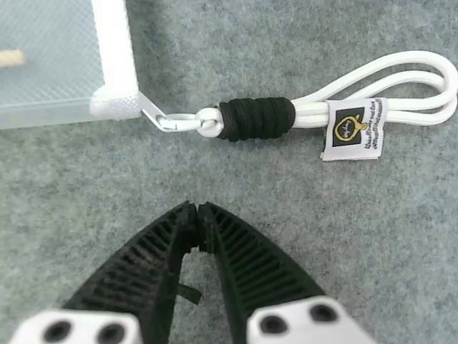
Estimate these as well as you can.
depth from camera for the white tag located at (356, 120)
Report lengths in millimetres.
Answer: Maybe 148mm.
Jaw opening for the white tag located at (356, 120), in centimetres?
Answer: I'd say 2.6cm.
